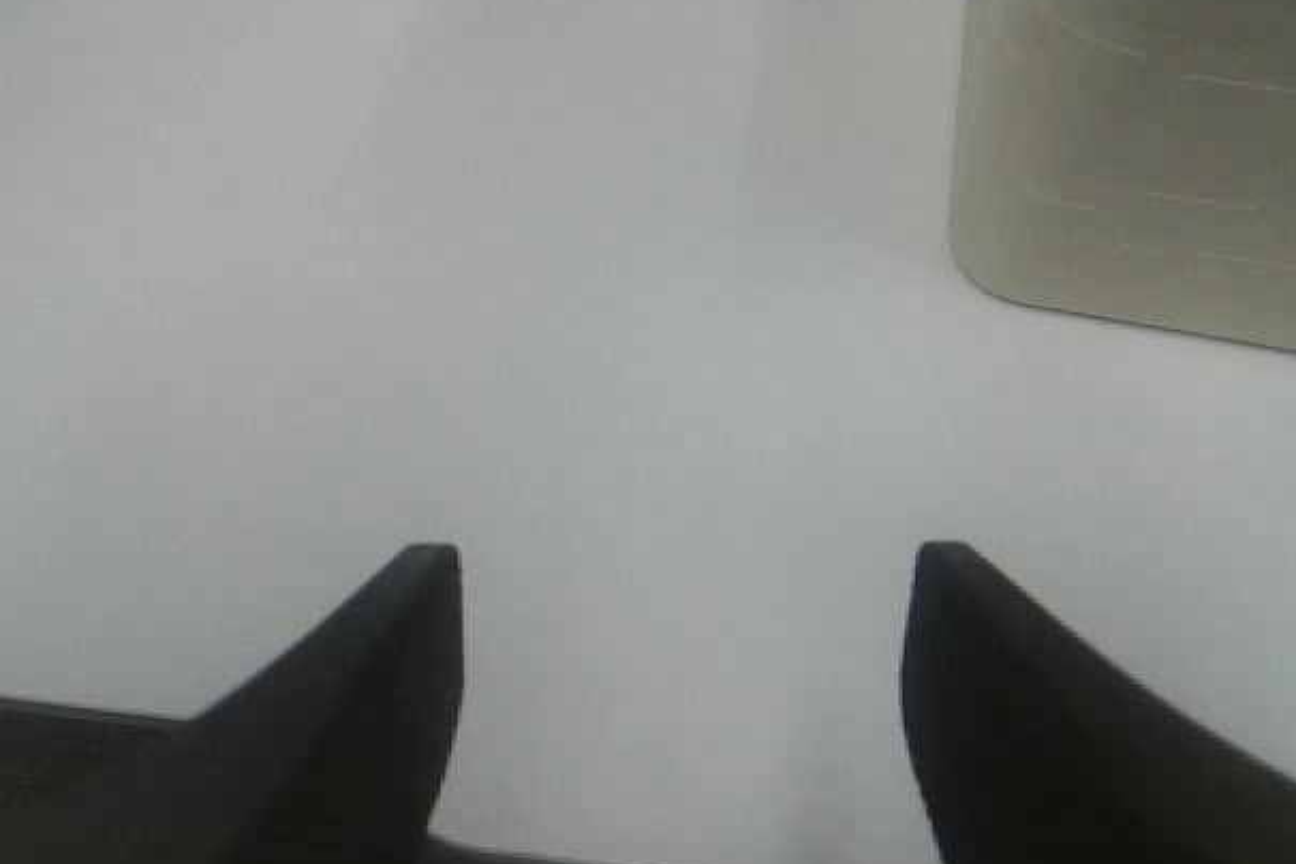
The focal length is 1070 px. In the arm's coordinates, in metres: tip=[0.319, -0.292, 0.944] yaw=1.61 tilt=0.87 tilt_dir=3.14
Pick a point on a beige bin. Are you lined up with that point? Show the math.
Beige bin: at (1166, 105)
Spot straight below the gripper: (630, 813)
Gap right in the image ≈ 0.149 m
Gap up in the image ≈ 0.178 m
Image right, in the arm's axes = (cos(yaw), sin(yaw)) = (cos(1.61), sin(1.61)) = (-0.039, 0.999)
Image up, in the arm's axes = (-sin(yaw), cos(yaw)) = (-0.999, -0.039)
Move = gap right · image right + gap up · image up = 0.149 · (-0.039, 0.999) + 0.178 · (-0.999, -0.039) = (-0.184, 0.142) m
New position = tip + move = (0.319, -0.292) + (-0.184, 0.142) = (0.135, -0.150) m
Distance to move = √((-0.184)² + 0.142²) = 0.232 m
Lined up (within 0.02 m)? 0.232 ≥ 0.02, so no
